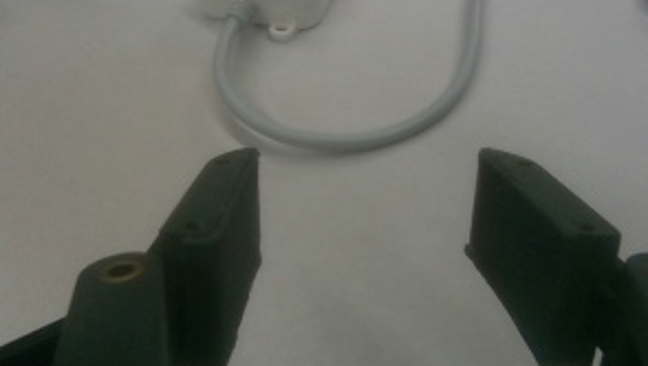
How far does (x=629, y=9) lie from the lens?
0.24 metres

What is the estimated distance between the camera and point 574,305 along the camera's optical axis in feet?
0.24

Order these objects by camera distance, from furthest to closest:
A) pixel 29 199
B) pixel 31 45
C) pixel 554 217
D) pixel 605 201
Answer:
1. pixel 31 45
2. pixel 29 199
3. pixel 605 201
4. pixel 554 217

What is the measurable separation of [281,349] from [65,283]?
0.09 meters

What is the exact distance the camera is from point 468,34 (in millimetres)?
233

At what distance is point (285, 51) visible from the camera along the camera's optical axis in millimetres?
241

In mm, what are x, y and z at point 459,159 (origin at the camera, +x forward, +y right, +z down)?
(199, 56, -10)

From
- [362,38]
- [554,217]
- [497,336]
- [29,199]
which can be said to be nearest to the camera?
[554,217]

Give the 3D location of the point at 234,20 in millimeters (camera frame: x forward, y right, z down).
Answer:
(232, -44, -80)

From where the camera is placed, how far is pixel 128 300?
0.06 m

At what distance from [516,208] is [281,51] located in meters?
0.18

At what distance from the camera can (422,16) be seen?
9.73 inches

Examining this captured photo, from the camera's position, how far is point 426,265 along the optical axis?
0.18 m

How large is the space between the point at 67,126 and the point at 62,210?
4.8 centimetres

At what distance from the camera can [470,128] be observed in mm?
206

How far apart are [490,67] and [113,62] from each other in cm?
19.3

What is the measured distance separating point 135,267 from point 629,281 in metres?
0.07

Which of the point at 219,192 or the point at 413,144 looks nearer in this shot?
the point at 219,192

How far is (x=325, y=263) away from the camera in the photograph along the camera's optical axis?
7.06 inches

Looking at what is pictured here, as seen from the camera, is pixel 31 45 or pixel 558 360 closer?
pixel 558 360

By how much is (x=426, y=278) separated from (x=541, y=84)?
0.11 metres

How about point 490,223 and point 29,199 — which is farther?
point 29,199

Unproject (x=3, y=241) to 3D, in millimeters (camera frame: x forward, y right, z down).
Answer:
(196, -130, 24)
